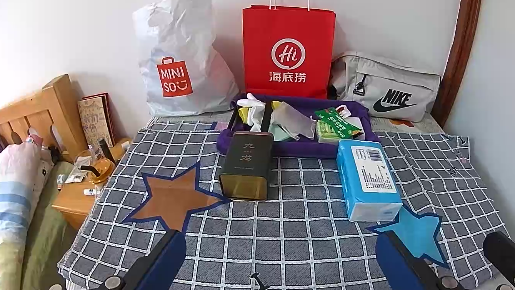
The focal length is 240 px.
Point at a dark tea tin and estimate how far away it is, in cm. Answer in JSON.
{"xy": [246, 165], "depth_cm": 38.5}
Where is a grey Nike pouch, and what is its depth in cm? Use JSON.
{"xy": [390, 86], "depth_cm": 58.7}
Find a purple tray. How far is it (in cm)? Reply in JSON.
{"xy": [322, 150], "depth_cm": 48.0}
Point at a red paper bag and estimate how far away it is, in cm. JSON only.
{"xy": [288, 50], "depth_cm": 54.3}
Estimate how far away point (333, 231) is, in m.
0.37
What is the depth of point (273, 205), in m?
0.40
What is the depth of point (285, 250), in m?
0.34
